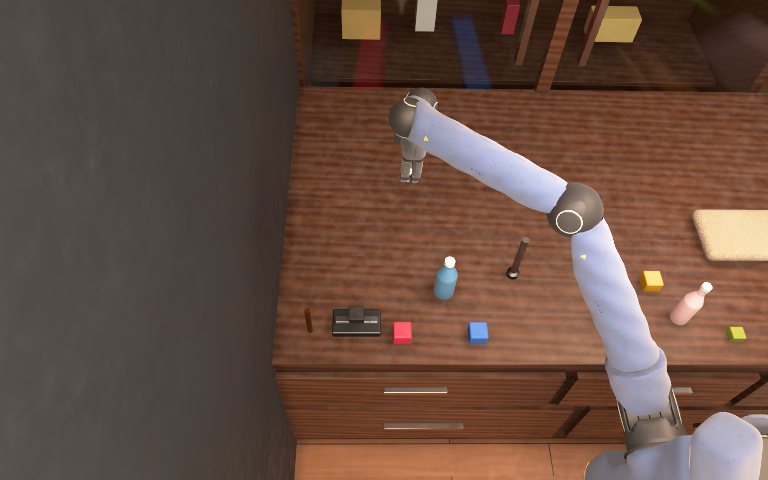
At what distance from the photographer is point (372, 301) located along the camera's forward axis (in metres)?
2.131

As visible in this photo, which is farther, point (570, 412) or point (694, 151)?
point (694, 151)

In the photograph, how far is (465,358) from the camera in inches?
79.68

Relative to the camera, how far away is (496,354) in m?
2.035

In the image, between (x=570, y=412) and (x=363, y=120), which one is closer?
(x=570, y=412)

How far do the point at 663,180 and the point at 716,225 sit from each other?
0.922ft

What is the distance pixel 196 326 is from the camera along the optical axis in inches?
43.34

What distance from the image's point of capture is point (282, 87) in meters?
2.199

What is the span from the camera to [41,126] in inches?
22.51

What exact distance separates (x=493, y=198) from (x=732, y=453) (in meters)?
1.411

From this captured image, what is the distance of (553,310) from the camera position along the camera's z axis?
2.131 meters

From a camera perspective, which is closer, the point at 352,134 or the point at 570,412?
the point at 570,412

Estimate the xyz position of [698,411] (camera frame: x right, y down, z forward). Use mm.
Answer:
(1215, 662, 2398)

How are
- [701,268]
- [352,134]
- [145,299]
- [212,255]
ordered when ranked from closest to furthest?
1. [145,299]
2. [212,255]
3. [701,268]
4. [352,134]

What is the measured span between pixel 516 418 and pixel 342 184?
3.758ft

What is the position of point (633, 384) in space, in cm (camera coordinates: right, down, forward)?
(57.2, 33.1, 142.4)

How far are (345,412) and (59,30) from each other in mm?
1967

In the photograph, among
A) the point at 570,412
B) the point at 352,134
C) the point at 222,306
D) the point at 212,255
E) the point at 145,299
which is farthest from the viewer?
the point at 352,134

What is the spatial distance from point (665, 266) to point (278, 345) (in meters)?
1.401

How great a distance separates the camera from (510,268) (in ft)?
7.197

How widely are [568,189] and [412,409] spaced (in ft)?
4.285

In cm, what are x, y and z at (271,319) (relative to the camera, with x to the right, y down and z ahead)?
(-35.8, 25.3, 197.9)

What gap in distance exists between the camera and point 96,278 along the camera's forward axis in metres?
0.691
